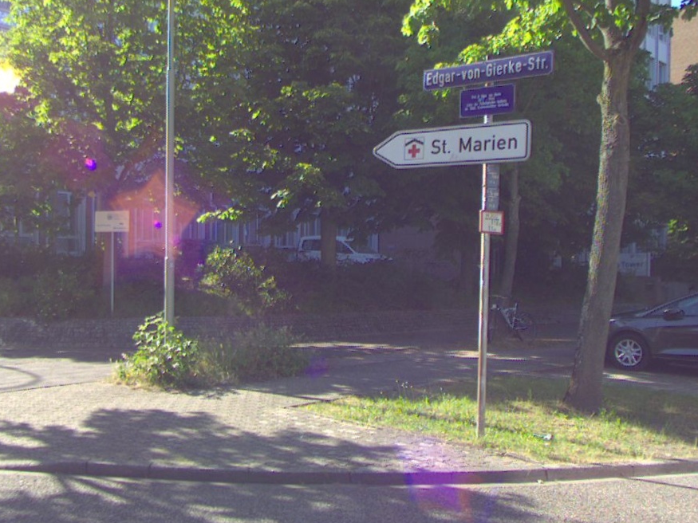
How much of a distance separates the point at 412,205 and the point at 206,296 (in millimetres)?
6032

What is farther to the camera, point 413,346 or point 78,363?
point 413,346

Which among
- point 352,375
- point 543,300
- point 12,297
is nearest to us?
point 352,375

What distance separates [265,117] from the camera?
1685 centimetres

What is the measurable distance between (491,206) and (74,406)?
1410cm

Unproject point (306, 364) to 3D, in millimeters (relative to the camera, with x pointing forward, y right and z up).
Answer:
(11948, -650, -1497)

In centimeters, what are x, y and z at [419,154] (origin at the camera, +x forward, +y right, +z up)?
(759, 64, 96)

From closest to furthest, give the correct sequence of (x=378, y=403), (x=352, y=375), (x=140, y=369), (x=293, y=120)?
(x=378, y=403) → (x=140, y=369) → (x=352, y=375) → (x=293, y=120)

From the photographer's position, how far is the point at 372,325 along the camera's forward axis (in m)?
18.9

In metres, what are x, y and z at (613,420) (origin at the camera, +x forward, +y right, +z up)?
(8.22, 2.55, -1.51)

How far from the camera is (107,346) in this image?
565 inches

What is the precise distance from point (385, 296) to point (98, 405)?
1249 centimetres

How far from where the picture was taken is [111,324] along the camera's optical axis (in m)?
14.7

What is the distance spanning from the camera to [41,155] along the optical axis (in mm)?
13955

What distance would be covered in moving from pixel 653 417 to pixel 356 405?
3.02 m

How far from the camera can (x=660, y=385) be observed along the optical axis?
10.8 meters

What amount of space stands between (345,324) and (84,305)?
5938 mm

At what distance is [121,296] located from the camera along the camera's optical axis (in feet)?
52.9

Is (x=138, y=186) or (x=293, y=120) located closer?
(x=138, y=186)

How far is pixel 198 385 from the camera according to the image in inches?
385

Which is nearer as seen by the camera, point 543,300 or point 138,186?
point 138,186

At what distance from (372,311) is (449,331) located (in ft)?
7.24

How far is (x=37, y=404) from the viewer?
8.52 metres
